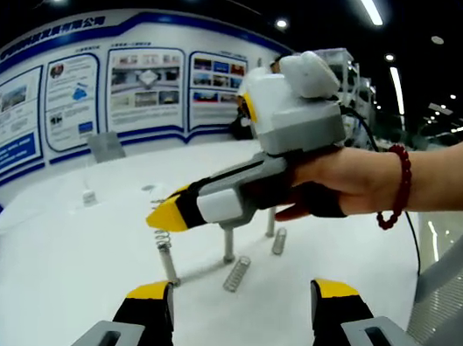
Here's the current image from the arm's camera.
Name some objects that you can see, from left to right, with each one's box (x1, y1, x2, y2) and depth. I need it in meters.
metal rod: [158, 244, 180, 287]; 0.176 m
metal rod: [223, 229, 235, 264]; 0.238 m
metal spring: [223, 256, 251, 293]; 0.214 m
metal rod: [265, 207, 276, 238]; 0.293 m

